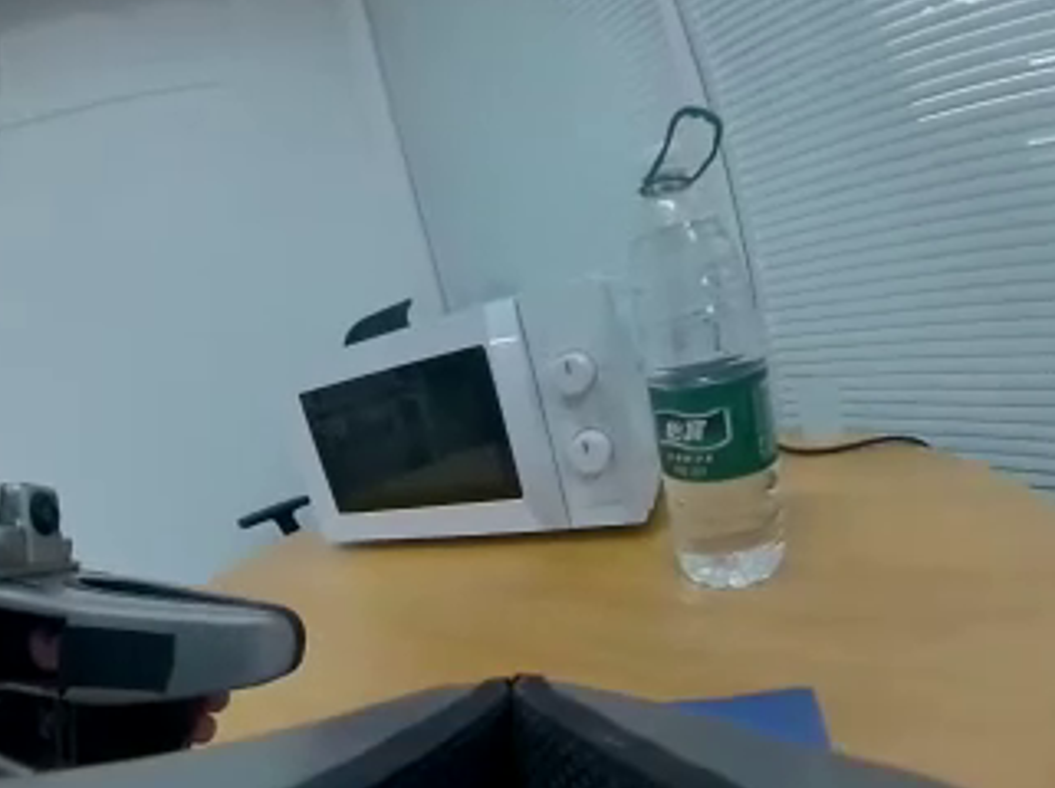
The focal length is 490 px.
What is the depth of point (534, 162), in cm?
108.1
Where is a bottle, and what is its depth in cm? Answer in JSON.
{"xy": [695, 297], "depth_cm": 31.1}
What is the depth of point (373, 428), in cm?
56.1
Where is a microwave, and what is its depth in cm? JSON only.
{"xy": [491, 418], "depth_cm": 50.0}
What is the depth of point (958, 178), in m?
0.452
